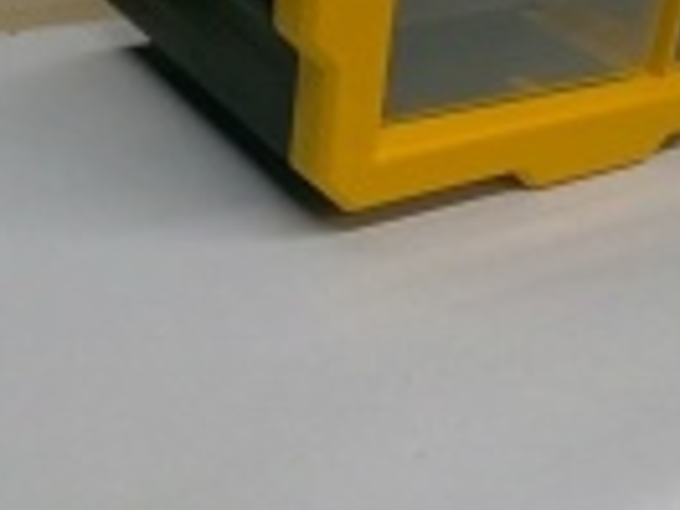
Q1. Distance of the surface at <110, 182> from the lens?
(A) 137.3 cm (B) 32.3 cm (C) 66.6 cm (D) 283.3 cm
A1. B

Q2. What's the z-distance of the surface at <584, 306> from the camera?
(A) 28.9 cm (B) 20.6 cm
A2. A

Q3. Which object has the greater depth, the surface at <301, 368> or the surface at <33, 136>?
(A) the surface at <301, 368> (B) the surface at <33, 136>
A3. B

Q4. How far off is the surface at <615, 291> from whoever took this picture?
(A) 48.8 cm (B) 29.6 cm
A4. B

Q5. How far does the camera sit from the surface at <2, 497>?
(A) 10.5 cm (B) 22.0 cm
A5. B

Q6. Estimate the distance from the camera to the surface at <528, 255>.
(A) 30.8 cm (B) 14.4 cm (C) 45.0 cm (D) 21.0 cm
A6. A

